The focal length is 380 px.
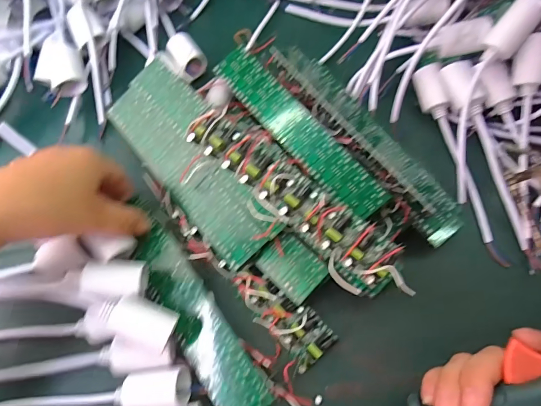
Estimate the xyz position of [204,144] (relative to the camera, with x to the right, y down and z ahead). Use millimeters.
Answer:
(-56, -50, 323)

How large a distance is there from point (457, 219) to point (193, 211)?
233 mm

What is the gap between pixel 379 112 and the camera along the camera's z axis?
1.375 feet

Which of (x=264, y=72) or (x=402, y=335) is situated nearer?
(x=402, y=335)

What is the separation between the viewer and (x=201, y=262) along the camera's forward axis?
0.325 metres

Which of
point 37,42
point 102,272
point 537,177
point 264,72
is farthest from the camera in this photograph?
point 37,42

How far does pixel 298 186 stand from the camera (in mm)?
303

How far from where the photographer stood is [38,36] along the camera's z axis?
0.401 m

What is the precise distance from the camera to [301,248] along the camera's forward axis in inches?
12.33

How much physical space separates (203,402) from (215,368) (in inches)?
1.02

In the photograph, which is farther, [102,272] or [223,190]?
[223,190]

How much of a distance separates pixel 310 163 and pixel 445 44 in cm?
17.6

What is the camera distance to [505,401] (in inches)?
9.00

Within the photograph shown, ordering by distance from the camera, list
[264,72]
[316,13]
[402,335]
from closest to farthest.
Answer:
[402,335]
[264,72]
[316,13]

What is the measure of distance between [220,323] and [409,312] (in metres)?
0.155

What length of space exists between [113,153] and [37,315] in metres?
0.170

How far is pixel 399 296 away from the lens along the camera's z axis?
32.3 cm

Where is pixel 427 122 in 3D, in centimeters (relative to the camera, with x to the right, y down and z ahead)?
(16.5, -8.5, 40.3)

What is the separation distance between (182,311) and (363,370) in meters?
0.151

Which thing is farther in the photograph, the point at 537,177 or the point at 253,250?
the point at 253,250

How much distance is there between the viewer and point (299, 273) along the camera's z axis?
31.0cm

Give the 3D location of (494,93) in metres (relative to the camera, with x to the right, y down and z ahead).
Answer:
(0.214, -0.105, 0.367)

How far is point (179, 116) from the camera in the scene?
1.121 feet
